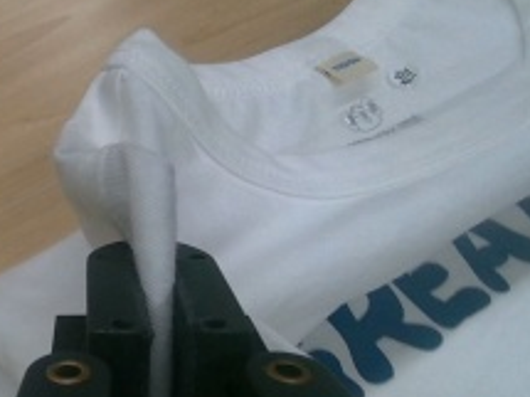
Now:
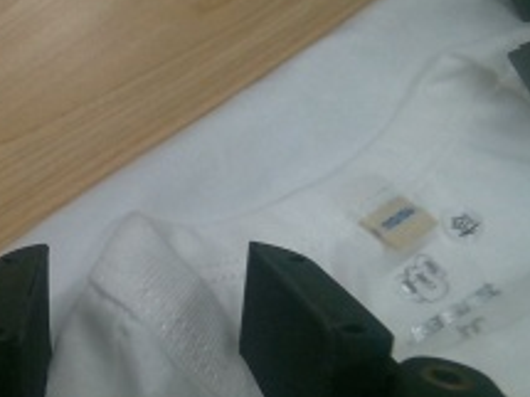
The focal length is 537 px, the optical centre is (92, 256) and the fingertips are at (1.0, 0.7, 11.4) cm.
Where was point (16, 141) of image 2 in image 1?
[54, 118]
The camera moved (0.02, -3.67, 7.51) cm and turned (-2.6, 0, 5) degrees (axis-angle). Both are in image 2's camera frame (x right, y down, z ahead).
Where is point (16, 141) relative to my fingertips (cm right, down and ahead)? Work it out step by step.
In image 1: (54, 118)
Lens distortion: small
With the camera's turn undone = (54, 118) rotated by (2.6, 0, -5) degrees = (40, 96)
Disparity in y = 96 - 141 = -45 px
Pixels from centre = 96 - 256 = -160 px
Depth = (focal length * move down - pixels from centre * move ahead) / disparity = (537 * (-3.67) - (-160) * 7.51) / (-45) = (-1970.79 - (-1201.6)) / (-45) = -769.19 / (-45) = 17.1 cm
Right of the camera = (x - centre x) * depth / focal length = (16 - 92) * 17.1 / 537 = -2.4 cm
Down from the camera = (y - centre y) * depth / focal length = (141 - 256) * 17.1 / 537 = -3.7 cm
From the fingertips = (right, down, depth) - fingertips = (-2.4, -3.7, 17.1) - (1.0, 0.7, 11.4) = (-3.4, -4.4, 5.7) cm
Between the fingers? no
